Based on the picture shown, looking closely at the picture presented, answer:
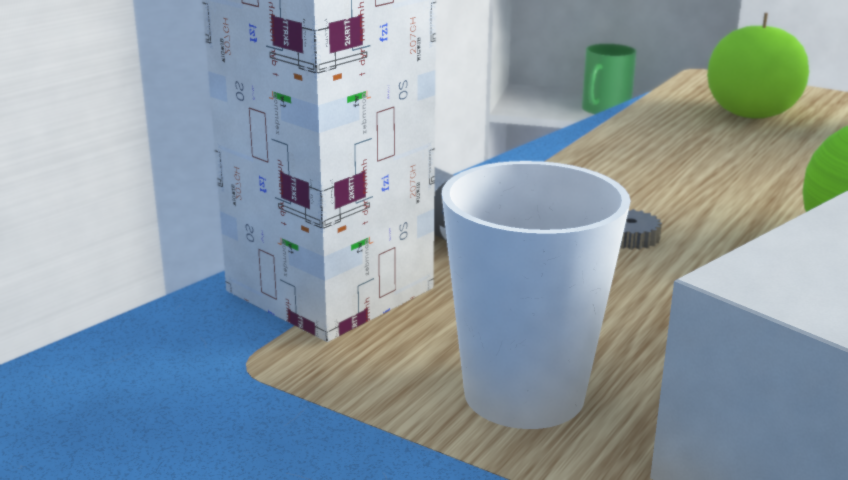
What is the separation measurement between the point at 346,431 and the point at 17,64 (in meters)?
1.287

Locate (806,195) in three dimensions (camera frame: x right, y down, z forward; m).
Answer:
(0.195, -0.023, 0.531)

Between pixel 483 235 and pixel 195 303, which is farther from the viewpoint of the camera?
pixel 195 303

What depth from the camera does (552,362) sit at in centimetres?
38.4

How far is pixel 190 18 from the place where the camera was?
480.0 centimetres

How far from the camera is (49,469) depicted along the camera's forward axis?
37.7 centimetres

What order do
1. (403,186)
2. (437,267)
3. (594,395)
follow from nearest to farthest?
1. (594,395)
2. (403,186)
3. (437,267)

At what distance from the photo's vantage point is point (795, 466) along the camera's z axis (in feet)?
1.063

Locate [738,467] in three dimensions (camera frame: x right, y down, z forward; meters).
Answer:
(0.103, 0.074, 0.341)

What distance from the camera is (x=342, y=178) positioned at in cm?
43.3

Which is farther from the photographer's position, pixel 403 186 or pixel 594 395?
pixel 403 186

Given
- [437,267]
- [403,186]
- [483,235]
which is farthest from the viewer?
[437,267]

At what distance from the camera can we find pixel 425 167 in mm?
472

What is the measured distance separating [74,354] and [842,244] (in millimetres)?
311

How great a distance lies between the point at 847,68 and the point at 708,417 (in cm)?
155.6

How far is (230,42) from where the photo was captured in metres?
0.436

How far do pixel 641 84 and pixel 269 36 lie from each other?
5.643 ft

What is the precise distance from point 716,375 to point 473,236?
9.4 cm

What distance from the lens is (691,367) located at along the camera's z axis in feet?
1.128

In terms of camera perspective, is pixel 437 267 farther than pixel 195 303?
Yes

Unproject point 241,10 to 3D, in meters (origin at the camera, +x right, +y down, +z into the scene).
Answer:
(-0.074, -0.093, 0.425)

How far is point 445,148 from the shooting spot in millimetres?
1860

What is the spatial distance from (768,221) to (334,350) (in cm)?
26.9
